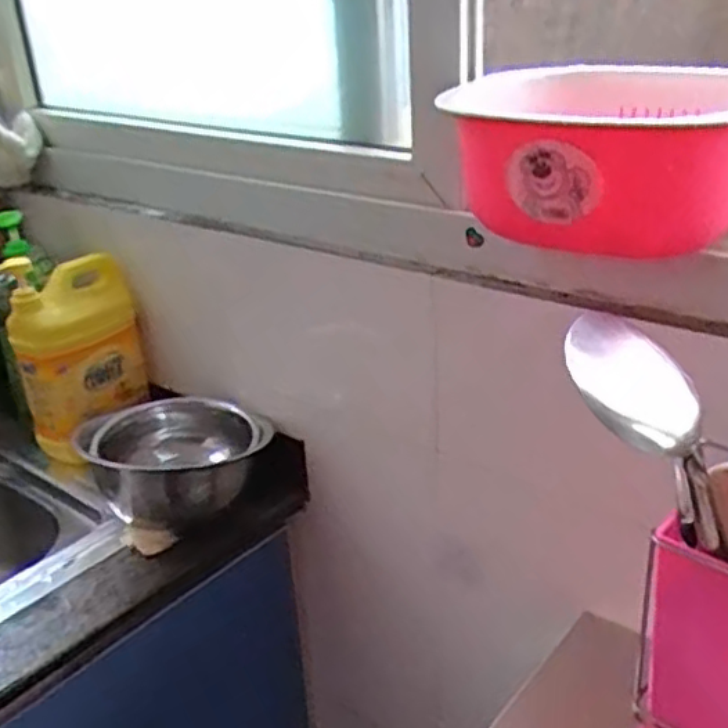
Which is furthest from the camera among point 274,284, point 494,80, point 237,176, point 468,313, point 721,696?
point 274,284

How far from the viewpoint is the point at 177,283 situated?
1000 millimetres

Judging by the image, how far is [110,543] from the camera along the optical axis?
0.87 m

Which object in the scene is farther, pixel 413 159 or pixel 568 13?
pixel 568 13

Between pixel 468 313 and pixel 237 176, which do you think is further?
pixel 237 176

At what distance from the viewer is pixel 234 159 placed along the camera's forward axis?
849 millimetres

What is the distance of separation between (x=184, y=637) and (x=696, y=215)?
66.3 cm

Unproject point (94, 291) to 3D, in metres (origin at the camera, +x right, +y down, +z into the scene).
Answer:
(-0.333, -0.090, 1.012)

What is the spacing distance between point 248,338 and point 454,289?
0.35 m

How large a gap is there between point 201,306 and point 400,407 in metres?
0.29

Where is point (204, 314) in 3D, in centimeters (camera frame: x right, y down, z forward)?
(-19.8, -6.1, 100.6)

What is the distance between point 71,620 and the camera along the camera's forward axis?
0.77 metres

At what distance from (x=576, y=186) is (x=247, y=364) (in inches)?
22.38

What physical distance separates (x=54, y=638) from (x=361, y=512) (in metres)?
0.35

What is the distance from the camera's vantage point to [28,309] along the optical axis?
931 mm

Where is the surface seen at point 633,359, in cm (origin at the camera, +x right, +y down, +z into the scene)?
(15.1, -0.3, 44.1)

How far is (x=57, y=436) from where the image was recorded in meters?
1.01

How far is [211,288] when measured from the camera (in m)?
0.99

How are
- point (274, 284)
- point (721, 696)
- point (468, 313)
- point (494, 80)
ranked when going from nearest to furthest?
point (721, 696), point (494, 80), point (468, 313), point (274, 284)

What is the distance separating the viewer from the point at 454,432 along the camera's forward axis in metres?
0.81

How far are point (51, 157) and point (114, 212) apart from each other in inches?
4.37

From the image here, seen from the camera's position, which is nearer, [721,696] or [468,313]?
[721,696]

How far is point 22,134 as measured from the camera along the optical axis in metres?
1.07
